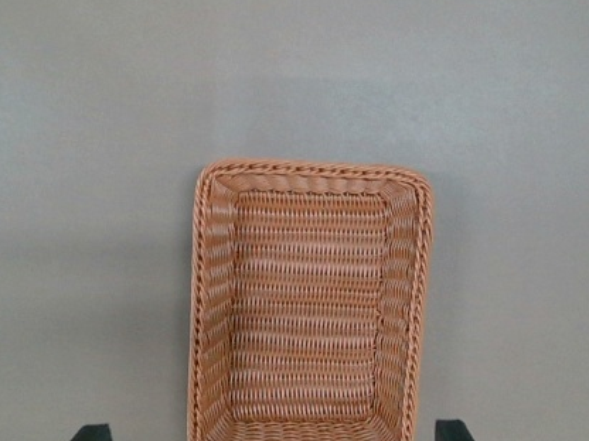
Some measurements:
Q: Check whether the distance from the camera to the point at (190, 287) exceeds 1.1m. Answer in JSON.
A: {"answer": false}
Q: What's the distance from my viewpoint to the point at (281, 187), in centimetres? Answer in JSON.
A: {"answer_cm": 60.4}
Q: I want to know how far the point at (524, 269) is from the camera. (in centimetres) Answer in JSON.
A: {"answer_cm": 61.6}
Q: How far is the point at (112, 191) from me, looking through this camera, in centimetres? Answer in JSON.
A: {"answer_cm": 62.0}
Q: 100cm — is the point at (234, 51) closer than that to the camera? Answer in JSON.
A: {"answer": true}
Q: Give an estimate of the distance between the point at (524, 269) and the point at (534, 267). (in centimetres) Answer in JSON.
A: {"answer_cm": 1.1}
